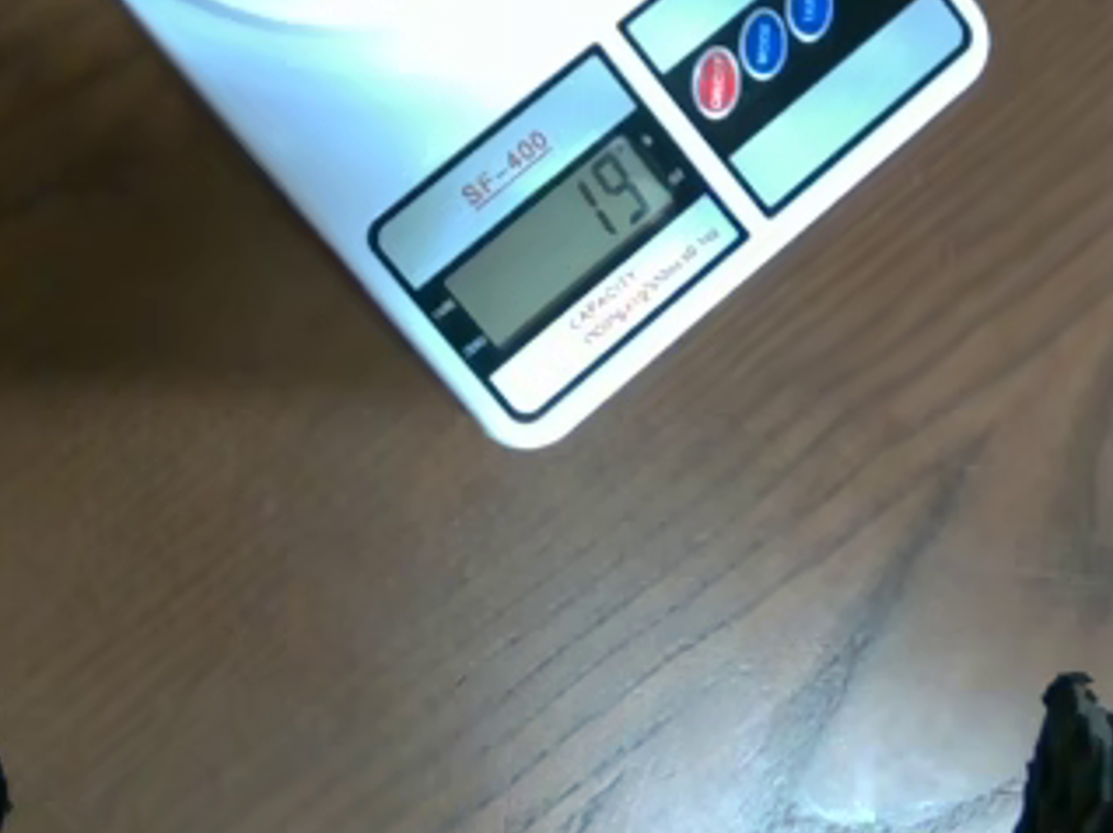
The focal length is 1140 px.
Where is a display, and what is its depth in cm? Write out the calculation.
Pixel: (607, 204)
Opposite edges: (469, 312), (648, 171)
Size in the image = sqrt((648 - 469)^2 + (312 - 171)^2) = 228 px
Real size: about 5.1 cm
Distance from the camera = focal length * real size / size in the image = 1140 * 5.1 / 228 = 25.5 cm
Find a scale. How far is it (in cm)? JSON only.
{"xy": [561, 117], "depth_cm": 25.2}
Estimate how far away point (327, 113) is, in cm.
24.6
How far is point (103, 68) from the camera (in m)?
0.27
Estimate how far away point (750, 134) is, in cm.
25.8
